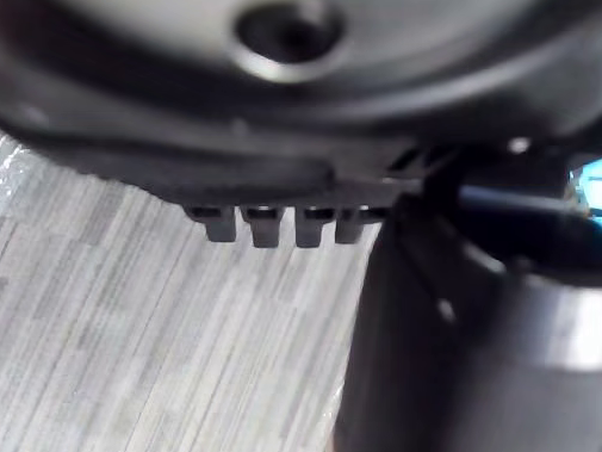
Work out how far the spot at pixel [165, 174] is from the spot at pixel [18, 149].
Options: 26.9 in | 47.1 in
26.9 in
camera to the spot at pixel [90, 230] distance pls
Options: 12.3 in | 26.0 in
26.0 in
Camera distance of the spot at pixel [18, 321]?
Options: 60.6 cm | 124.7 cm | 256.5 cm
60.6 cm
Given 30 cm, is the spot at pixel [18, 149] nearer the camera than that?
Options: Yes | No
No
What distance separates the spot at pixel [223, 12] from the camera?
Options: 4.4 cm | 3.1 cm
4.4 cm
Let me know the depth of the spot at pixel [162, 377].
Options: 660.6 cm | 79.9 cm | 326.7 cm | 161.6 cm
79.9 cm
